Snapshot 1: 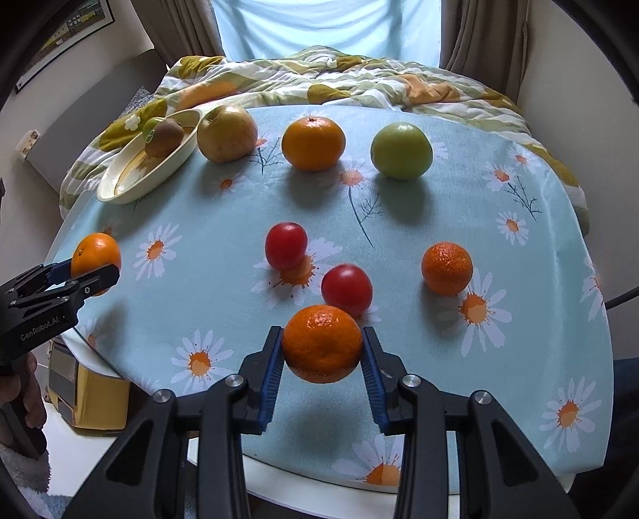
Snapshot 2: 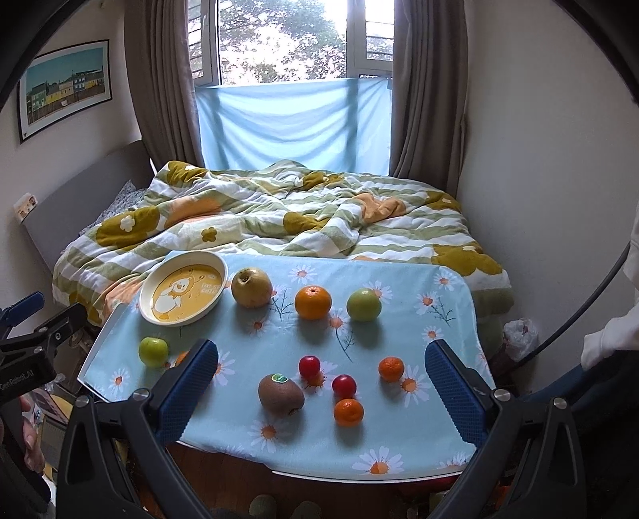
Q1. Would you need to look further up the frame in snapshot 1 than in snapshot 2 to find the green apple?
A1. Yes

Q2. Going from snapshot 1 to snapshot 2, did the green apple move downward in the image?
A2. Yes

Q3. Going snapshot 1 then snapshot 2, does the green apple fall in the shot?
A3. Yes

